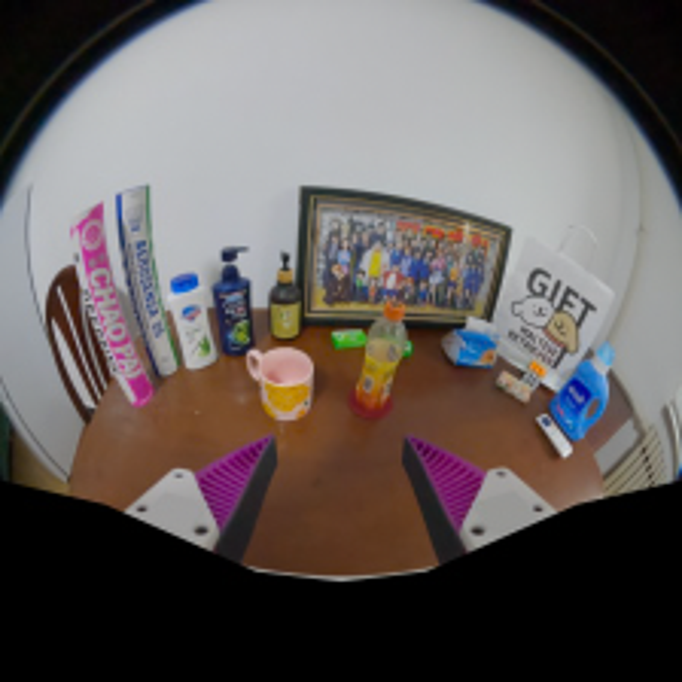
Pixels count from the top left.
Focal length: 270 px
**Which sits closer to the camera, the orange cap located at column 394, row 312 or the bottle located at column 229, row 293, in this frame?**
The orange cap

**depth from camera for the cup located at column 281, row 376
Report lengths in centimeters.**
49.7 centimeters

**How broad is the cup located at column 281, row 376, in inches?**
3.3 inches

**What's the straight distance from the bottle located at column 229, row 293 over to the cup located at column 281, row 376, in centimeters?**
19.0 centimeters

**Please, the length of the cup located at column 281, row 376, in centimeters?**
12.4 centimeters

